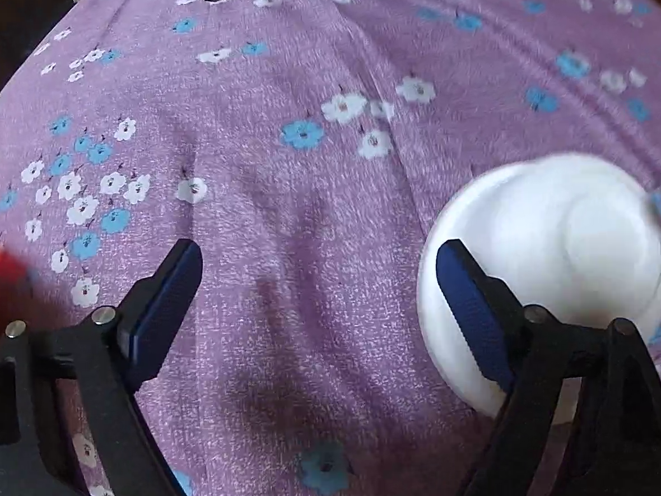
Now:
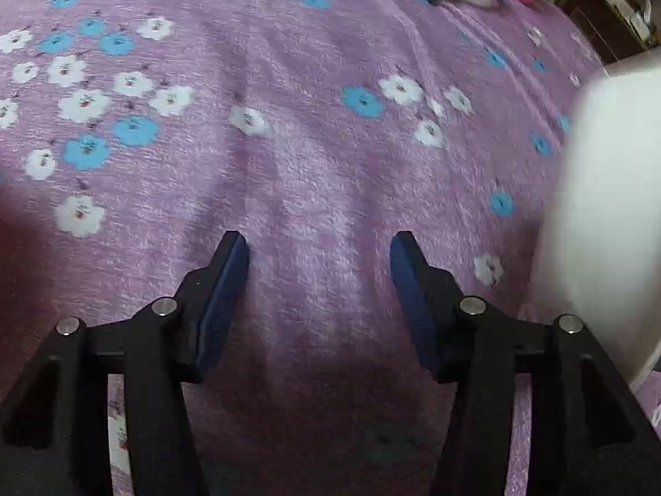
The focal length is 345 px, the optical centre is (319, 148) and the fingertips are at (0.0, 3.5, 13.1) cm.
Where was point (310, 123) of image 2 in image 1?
[243, 177]
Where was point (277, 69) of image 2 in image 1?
[220, 132]
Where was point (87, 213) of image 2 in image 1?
[89, 290]
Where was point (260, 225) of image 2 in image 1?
[205, 279]
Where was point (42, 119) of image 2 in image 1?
[57, 228]
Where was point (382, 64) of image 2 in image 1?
[324, 86]
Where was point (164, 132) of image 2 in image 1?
[134, 217]
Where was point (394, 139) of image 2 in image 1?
[335, 163]
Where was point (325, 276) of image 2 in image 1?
[263, 317]
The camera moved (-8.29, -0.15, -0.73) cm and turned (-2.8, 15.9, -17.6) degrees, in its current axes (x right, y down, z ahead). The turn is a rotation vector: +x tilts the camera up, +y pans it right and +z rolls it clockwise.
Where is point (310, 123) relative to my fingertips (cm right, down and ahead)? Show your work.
In image 1: (243, 177)
Lens distortion: small
With the camera's turn undone = (243, 177) rotated by (2.8, -15.9, 17.6) degrees = (131, 120)
Shift in x = 131 - 310 = -179 px
Pixels from centre = 131 - 319 = -188 px
Depth = (focal length * move right - pixels from centre * move ahead) / shift = (345 * (-8.29) - (-188) * (-0.73)) / (-179) = (-2860.05 - 137.24) / (-179) = -2997.29 / (-179) = 16.7 cm
Right of the camera = (x - centre x) * depth / focal length = (310 - 319) * 16.7 / 345 = -0.4 cm
Down from the camera = (y - centre y) * depth / focal length = (123 - 148) * 16.7 / 345 = -1.2 cm
From the fingertips = (right, down, depth) - fingertips = (-0.4, -1.2, 16.7) - (0.0, 3.5, 13.1) = (-0.4, -4.7, 3.6) cm
Between the fingers? no
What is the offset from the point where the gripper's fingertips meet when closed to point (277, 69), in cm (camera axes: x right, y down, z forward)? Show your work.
In image 1: (220, 132)
Lens distortion: small
With the camera's turn undone = (220, 132) rotated by (2.8, -15.9, 17.6) degrees = (119, 63)
Shift in x = 119 - 277 = -158 px
Pixels from centre = 119 - 319 = -200 px
Depth = (focal length * move right - pixels from centre * move ahead) / shift = (345 * (-8.29) - (-200) * (-0.73)) / (-158) = (-2860.05 - 146) / (-158) = -3006.05 / (-158) = 19.0 cm
Right of the camera = (x - centre x) * depth / focal length = (277 - 319) * 19.0 / 345 = -2.3 cm
Down from the camera = (y - centre y) * depth / focal length = (69 - 148) * 19.0 / 345 = -4.4 cm
From the fingertips = (right, down, depth) - fingertips = (-2.3, -4.4, 19.0) - (0.0, 3.5, 13.1) = (-2.3, -7.9, 5.9) cm
Between the fingers? no
